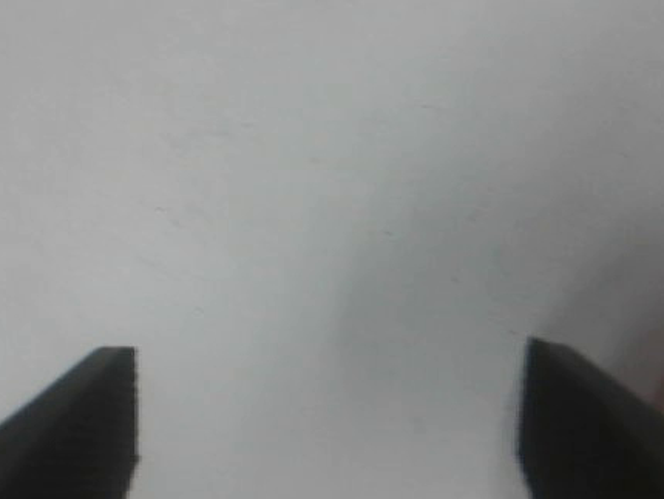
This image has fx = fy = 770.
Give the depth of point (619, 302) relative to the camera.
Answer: From the viewpoint of this photo, point (619, 302) is 27.5 centimeters away.
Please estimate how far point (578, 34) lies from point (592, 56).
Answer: A straight line from point (578, 34) to point (592, 56) would be 0.9 centimeters long.
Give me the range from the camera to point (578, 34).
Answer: Point (578, 34) sits 27.1 centimeters from the camera.
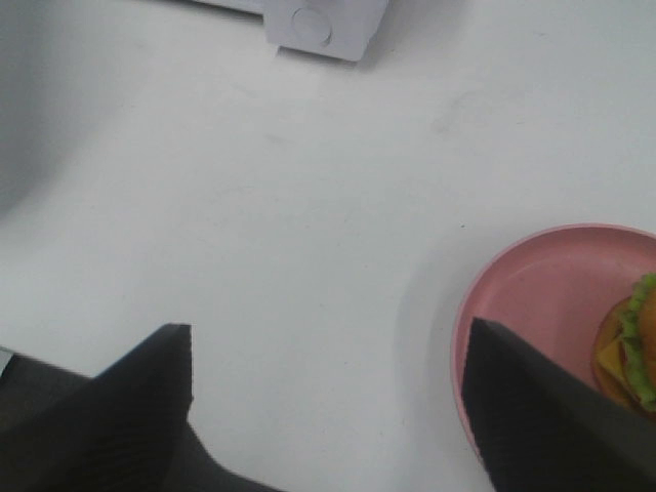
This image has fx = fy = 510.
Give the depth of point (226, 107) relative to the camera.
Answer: From the viewpoint of this photo, point (226, 107) is 46.6 centimeters away.
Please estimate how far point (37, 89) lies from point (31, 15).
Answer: A straight line from point (37, 89) to point (31, 15) would be 10.9 centimeters long.
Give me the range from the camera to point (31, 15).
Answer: Point (31, 15) sits 53.2 centimeters from the camera.
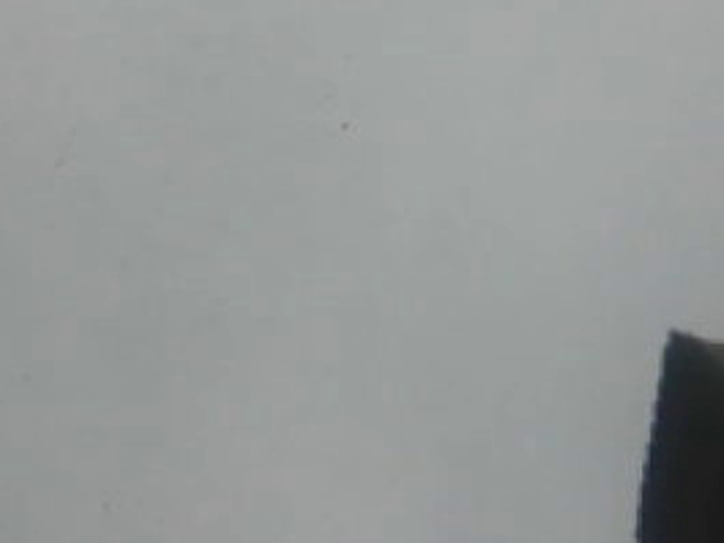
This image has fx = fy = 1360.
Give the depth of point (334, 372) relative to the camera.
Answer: From the viewpoint of this photo, point (334, 372) is 39.3 centimeters away.
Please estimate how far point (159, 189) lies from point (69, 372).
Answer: A straight line from point (159, 189) to point (69, 372) would be 6.6 centimeters long.
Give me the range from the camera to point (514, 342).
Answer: Point (514, 342) sits 40.2 centimeters from the camera.
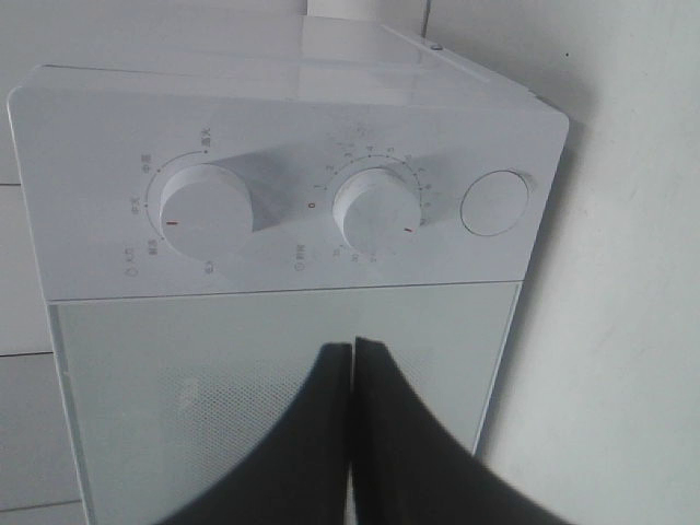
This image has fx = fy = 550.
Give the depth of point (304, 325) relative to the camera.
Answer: From the viewpoint of this photo, point (304, 325) is 28.0 centimeters away.
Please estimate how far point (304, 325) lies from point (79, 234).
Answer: A straight line from point (304, 325) to point (79, 234) would be 11.3 centimeters long.
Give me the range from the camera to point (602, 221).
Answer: Point (602, 221) sits 26.2 centimeters from the camera.
